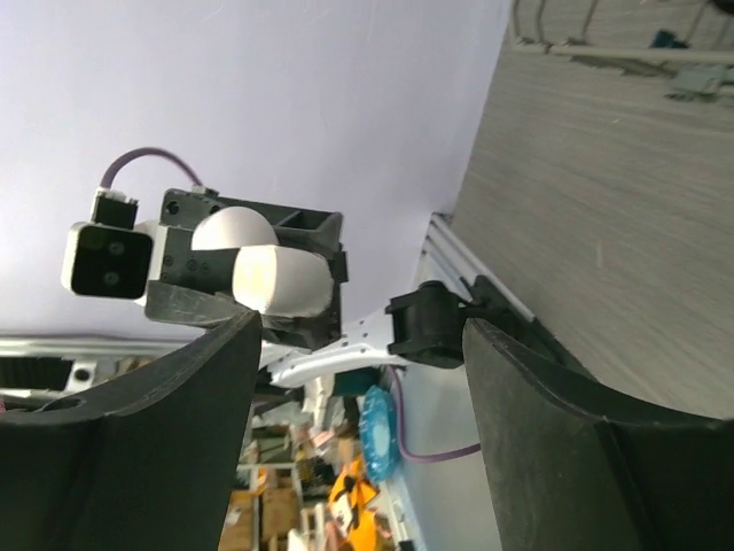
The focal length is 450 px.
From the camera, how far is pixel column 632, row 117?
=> About 39 cm.
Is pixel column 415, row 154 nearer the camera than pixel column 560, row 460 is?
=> no
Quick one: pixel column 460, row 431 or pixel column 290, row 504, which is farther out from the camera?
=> Pixel column 290, row 504.
